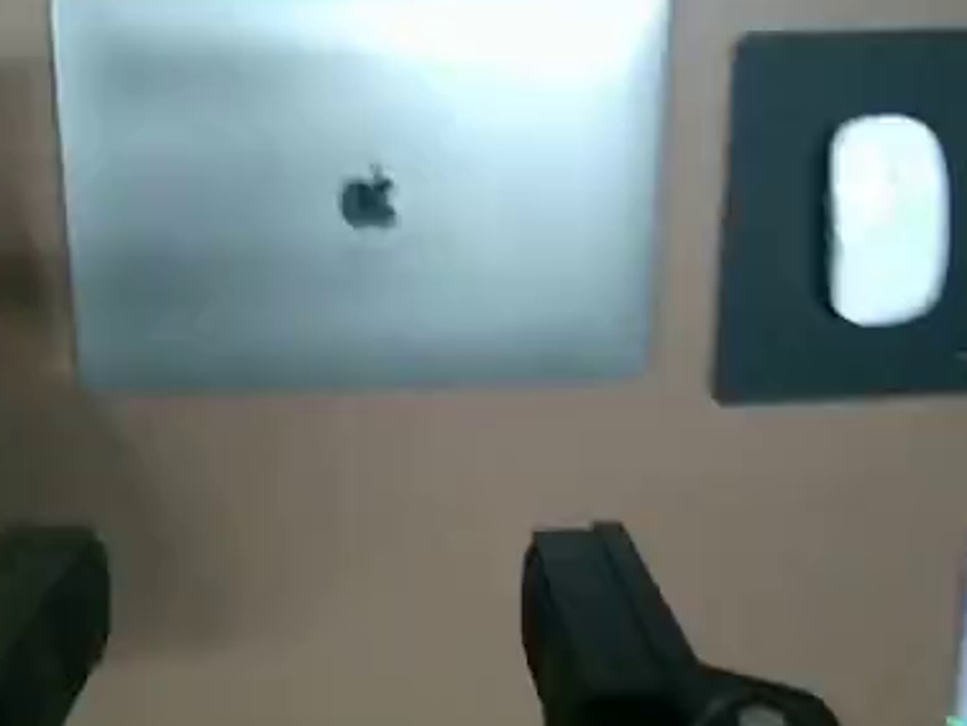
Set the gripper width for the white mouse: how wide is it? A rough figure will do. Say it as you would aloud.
six centimetres

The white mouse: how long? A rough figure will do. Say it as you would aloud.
eleven centimetres

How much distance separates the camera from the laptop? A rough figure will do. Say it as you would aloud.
fifty-one centimetres

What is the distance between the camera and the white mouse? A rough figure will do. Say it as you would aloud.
fifty-one centimetres

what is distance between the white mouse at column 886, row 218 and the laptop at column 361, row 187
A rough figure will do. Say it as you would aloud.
twenty-seven centimetres

